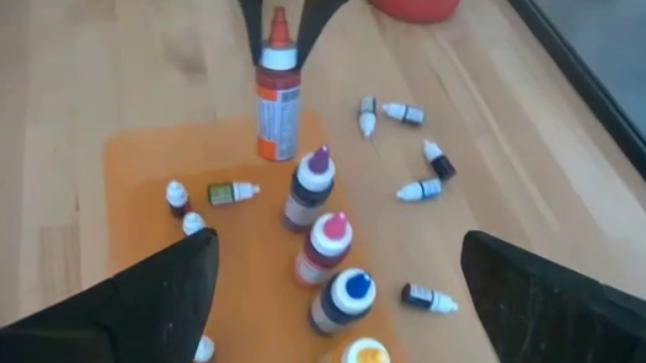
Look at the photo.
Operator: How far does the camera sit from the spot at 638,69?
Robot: Roughly 211.9 centimeters
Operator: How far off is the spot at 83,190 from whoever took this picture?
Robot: Roughly 35.9 centimeters
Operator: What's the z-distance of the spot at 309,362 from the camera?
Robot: Roughly 32.4 centimeters
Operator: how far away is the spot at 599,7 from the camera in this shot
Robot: Roughly 234.3 centimeters
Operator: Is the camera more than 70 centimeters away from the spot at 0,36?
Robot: No
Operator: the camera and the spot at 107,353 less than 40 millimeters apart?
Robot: No
